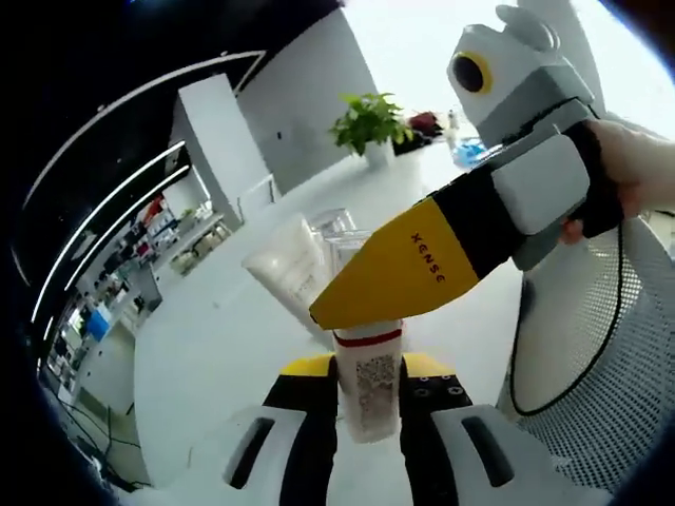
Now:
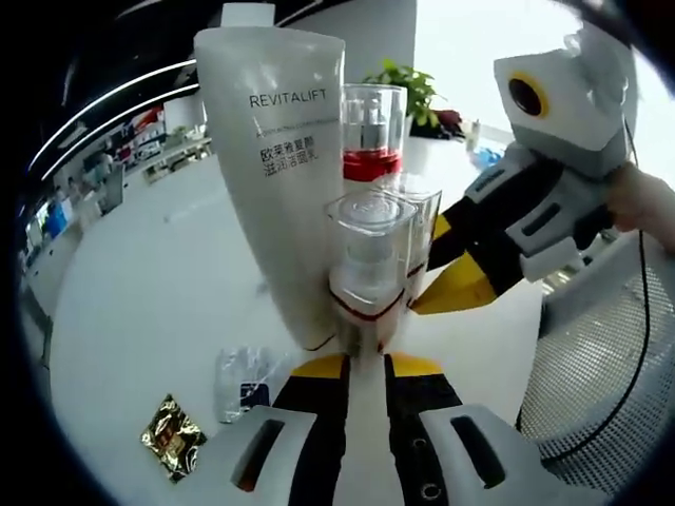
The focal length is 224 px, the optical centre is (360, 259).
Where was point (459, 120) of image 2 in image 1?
[434, 119]
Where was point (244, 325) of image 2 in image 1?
hidden
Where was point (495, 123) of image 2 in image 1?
hidden
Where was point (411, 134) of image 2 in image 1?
[396, 154]
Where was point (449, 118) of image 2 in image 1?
[425, 121]
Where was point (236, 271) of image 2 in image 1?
[290, 332]
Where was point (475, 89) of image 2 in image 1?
[437, 79]
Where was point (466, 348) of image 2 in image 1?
[455, 341]
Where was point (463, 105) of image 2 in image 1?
[434, 100]
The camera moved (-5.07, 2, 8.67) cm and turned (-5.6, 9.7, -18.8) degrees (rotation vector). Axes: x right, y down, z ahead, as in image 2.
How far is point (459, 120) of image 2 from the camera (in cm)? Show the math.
Same point in image 1: (434, 119)
Lens distortion: too large to triangulate
Depth by eye ≈ 107.8 cm
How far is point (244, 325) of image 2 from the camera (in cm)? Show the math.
Same point in image 1: hidden, so can't triangulate
Depth by eye ≈ 16.9 cm
